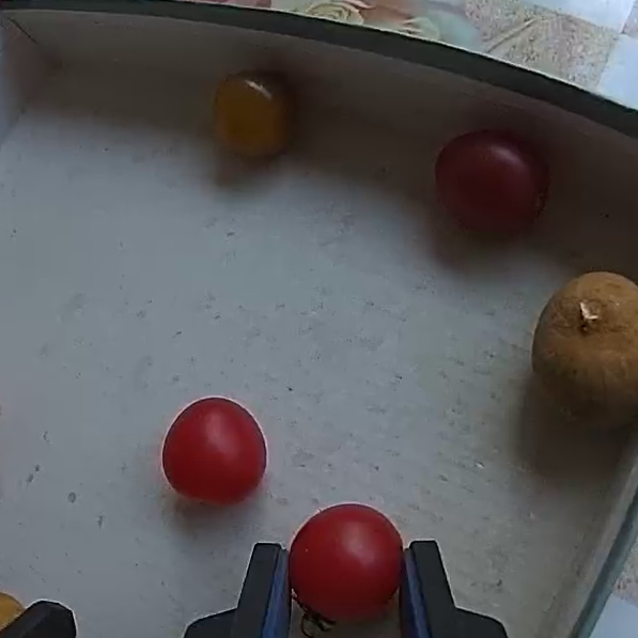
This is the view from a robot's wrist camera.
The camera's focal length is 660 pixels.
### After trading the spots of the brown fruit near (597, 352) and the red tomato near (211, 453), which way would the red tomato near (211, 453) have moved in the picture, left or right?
right

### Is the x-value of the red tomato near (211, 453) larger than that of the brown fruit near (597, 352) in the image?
no

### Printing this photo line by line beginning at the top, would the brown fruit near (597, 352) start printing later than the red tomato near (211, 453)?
no

